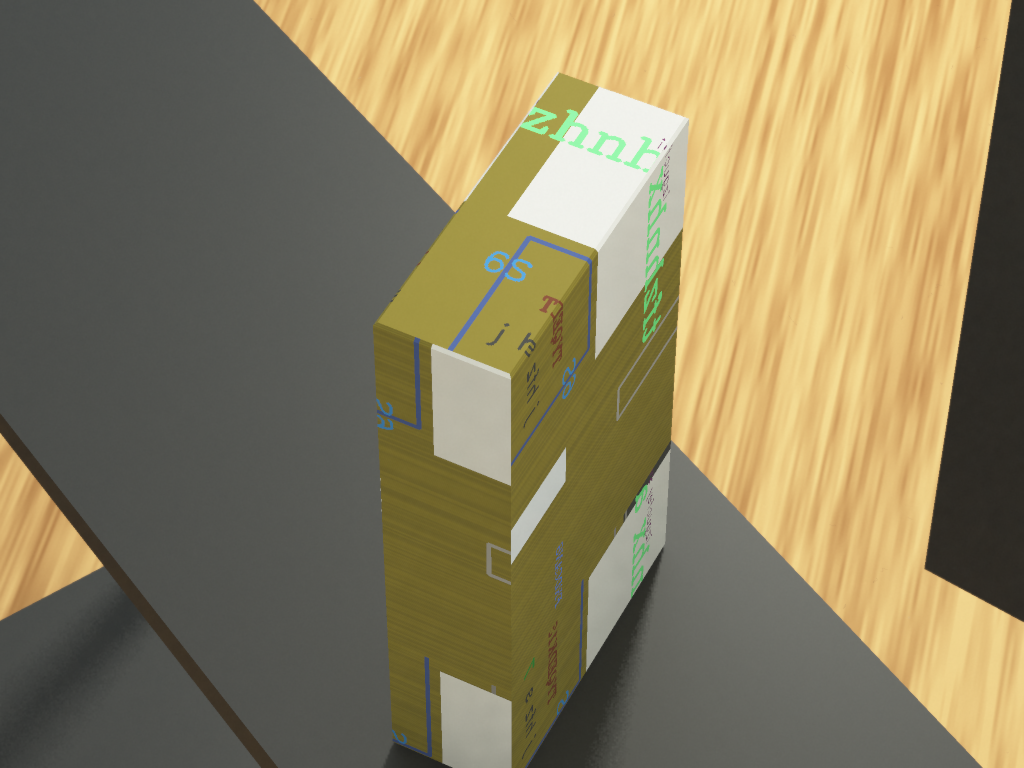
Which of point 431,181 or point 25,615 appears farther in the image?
point 431,181

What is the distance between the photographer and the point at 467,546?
0.805 meters

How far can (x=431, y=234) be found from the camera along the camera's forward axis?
1.009 metres

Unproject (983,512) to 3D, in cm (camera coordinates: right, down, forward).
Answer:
(16.4, 4.5, 115.9)

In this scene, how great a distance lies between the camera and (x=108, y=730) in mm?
1264

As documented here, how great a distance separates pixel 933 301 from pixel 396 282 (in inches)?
18.85

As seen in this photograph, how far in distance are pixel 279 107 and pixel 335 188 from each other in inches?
1.58

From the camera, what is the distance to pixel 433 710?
0.865 meters

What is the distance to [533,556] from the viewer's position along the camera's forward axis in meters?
0.816

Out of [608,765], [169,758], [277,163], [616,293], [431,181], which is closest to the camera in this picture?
[616,293]

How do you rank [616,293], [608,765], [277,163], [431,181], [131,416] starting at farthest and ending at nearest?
1. [431,181]
2. [277,163]
3. [131,416]
4. [608,765]
5. [616,293]

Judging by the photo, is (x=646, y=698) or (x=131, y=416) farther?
(x=131, y=416)

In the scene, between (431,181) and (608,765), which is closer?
(608,765)

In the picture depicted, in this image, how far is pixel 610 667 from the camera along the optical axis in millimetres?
903

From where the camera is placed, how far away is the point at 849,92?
4.944ft

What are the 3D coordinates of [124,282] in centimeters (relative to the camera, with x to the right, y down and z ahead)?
(-11.6, -3.0, 99.6)

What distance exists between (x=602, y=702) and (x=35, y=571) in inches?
19.03

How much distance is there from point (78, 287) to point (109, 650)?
0.323m

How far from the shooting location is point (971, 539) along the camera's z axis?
1.173 m

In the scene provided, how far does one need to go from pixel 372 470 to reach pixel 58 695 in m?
0.365

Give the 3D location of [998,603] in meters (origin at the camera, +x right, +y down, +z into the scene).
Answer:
(0.174, 0.078, 1.187)

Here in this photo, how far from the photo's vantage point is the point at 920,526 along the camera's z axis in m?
1.343

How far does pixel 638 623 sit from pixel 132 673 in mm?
413
